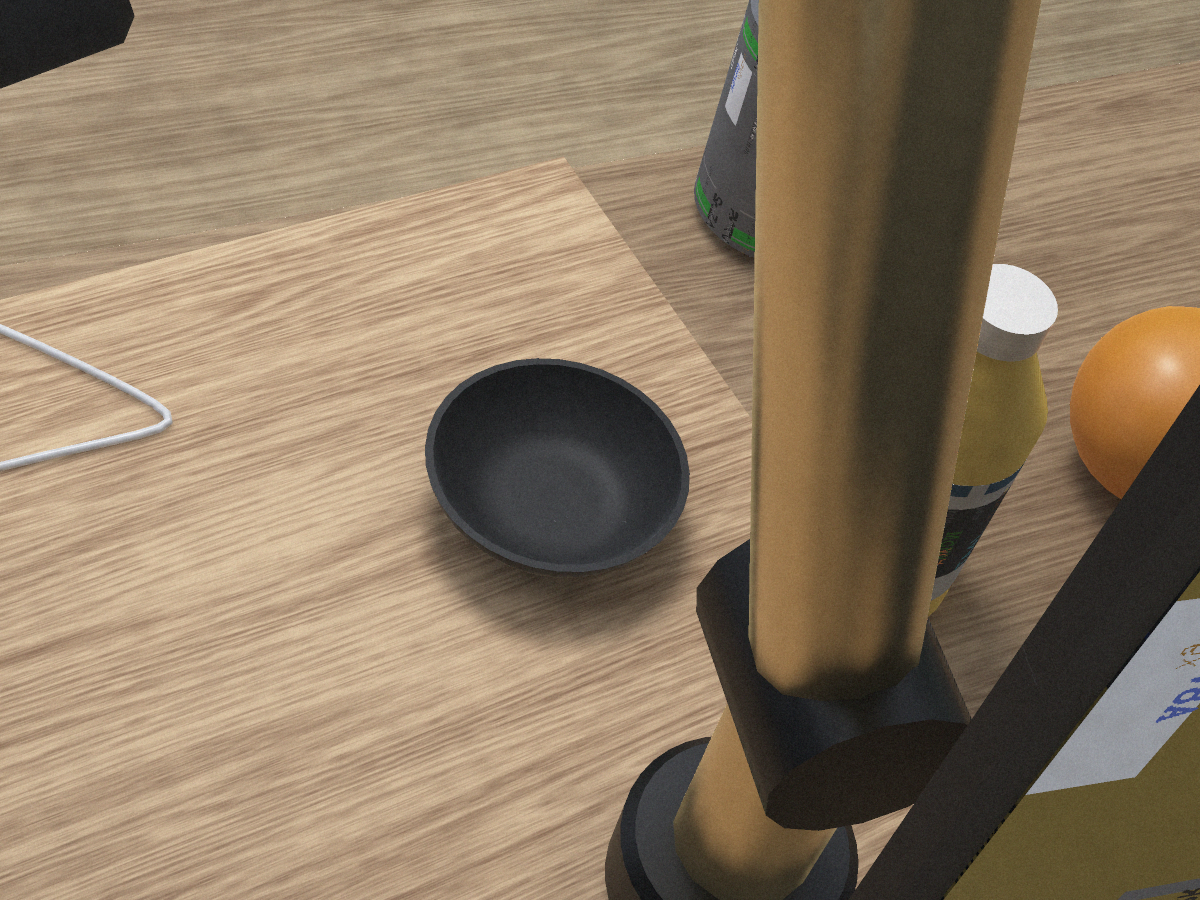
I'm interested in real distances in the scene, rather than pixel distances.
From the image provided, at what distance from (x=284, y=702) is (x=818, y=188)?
0.356m

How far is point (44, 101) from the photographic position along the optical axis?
169.0 centimetres

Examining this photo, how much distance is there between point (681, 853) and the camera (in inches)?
21.52

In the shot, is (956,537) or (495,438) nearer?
(956,537)

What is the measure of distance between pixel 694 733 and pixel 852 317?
0.322m

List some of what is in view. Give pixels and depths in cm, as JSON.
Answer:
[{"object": "bowl", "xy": [556, 467], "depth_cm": 67.3}]

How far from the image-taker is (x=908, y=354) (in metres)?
0.328

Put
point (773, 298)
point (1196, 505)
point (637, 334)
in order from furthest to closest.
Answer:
point (637, 334), point (773, 298), point (1196, 505)

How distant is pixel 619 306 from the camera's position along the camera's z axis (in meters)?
0.736

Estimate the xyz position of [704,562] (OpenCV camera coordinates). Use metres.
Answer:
(0.039, 0.042, 0.663)

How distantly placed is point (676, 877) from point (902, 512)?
210mm

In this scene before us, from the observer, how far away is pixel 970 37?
0.874 feet

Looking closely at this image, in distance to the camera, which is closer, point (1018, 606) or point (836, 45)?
point (836, 45)

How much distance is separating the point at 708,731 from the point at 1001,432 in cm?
14.5

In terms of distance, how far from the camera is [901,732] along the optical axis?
443 mm

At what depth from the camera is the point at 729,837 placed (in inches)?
20.36

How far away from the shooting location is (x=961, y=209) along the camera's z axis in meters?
0.300

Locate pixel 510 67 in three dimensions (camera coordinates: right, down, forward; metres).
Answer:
(-0.092, -0.394, 1.838)
